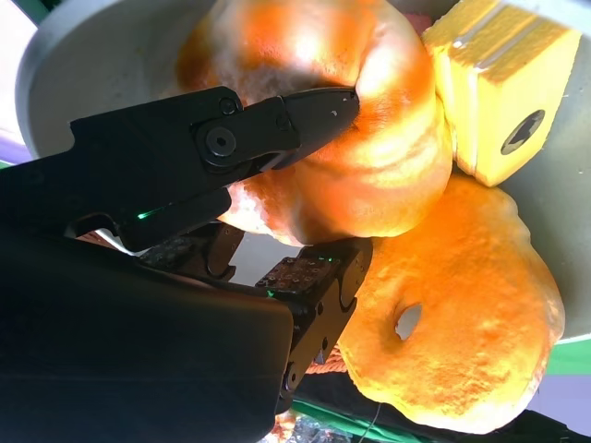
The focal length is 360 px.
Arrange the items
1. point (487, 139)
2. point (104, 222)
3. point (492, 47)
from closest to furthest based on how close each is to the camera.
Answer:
point (104, 222) → point (492, 47) → point (487, 139)

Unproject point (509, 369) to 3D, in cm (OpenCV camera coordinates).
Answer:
(7.9, 5.6, 13.3)

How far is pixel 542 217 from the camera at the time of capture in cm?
16.6

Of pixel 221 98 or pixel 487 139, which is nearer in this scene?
pixel 221 98

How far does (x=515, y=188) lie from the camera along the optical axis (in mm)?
177

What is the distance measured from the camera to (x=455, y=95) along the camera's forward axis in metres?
0.125

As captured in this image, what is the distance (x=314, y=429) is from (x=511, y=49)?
0.971 metres

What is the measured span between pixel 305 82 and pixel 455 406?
131 millimetres

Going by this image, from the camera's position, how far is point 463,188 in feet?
0.529

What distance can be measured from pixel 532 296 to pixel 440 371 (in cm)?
4.6

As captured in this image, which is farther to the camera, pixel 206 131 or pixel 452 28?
pixel 452 28

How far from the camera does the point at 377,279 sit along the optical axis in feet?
0.553

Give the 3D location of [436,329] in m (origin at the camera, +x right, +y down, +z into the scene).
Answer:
(0.058, 0.046, 0.151)

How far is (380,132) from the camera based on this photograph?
0.367ft

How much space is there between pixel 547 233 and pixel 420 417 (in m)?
0.100

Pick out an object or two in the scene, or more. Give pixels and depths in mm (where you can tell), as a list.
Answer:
- cake (499, 83): 108 mm
- ring-shaped bread (462, 324)

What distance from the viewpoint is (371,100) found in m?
0.108

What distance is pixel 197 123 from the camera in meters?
0.077
